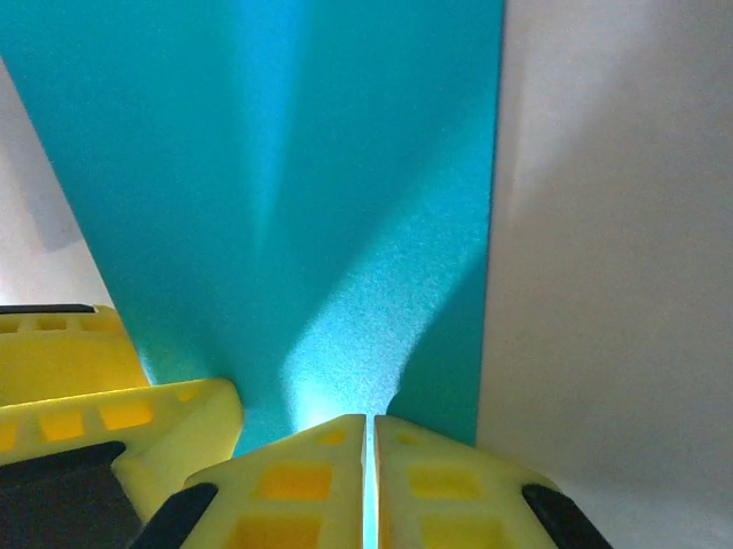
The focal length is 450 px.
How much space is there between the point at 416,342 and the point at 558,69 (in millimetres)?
46

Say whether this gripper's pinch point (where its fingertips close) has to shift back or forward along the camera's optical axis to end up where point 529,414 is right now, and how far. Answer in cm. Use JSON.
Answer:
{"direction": "back", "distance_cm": 2.4}

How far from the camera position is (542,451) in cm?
7.2

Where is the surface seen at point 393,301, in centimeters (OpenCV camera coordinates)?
(0.5, 0.5, 7.6)

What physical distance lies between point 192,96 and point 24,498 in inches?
2.98

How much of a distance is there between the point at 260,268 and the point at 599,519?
75 millimetres

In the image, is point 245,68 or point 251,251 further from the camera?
point 251,251

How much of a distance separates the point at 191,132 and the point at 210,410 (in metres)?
0.064

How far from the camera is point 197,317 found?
11.9 centimetres

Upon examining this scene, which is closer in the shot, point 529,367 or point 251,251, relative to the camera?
point 529,367

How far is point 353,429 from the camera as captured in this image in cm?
8.2

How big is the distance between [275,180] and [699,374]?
0.220ft

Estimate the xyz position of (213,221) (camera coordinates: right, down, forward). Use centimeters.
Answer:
(-3.2, -1.1, 9.5)

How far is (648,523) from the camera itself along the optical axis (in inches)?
2.59

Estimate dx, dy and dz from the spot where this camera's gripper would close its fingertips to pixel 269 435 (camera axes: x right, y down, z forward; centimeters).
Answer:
(-2.8, 1.2, 3.3)

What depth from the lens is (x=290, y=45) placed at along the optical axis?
0.212 ft

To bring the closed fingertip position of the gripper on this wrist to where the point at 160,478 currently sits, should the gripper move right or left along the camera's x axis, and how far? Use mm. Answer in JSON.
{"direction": "left", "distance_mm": 43}

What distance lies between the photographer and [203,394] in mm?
111

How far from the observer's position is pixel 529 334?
0.063 meters

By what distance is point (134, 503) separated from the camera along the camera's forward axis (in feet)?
0.287

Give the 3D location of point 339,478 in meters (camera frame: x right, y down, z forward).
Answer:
(-0.004, 0.030, 0.066)

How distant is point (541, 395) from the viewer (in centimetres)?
6.7

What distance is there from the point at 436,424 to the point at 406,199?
1.72 inches

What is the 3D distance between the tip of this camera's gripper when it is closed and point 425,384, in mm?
22
